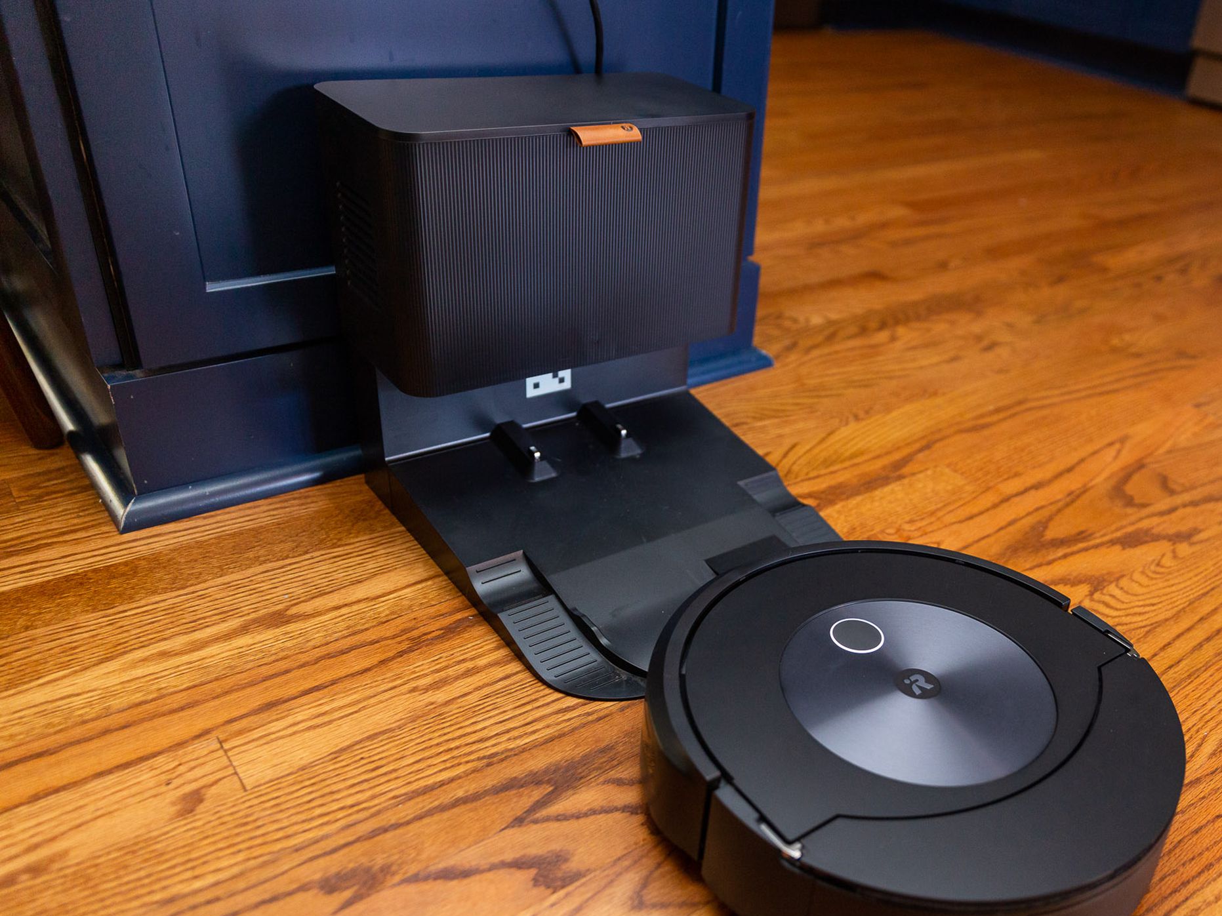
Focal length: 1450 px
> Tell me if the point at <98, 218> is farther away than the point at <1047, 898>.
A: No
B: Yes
B: Yes
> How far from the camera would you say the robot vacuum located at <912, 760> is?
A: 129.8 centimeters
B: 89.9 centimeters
B: 89.9 centimeters
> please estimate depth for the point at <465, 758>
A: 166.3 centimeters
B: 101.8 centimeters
B: 101.8 centimeters
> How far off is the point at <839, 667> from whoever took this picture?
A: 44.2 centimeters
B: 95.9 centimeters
B: 95.9 centimeters
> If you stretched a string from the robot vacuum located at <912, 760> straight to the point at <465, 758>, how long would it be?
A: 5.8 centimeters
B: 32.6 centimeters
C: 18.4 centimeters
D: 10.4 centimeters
B: 32.6 centimeters
